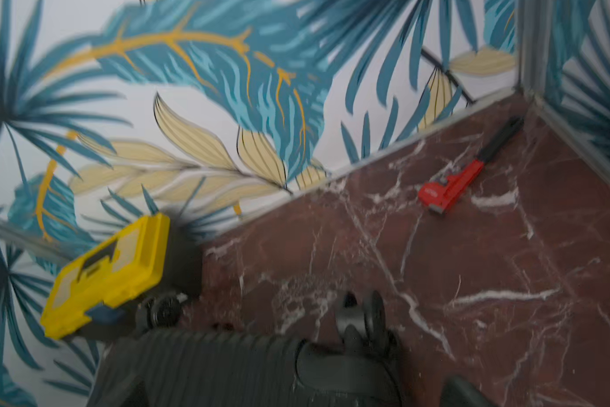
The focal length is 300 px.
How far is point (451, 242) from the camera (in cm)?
47.9
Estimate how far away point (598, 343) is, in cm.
34.2
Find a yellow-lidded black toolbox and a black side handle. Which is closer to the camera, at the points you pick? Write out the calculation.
Yellow-lidded black toolbox: pixel (145, 264), depth ~ 61.0 cm
Black side handle: pixel (512, 127), depth ~ 51.0 cm
Depths: 51.0 < 61.0
Answer: black side handle
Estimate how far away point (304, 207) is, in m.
0.68
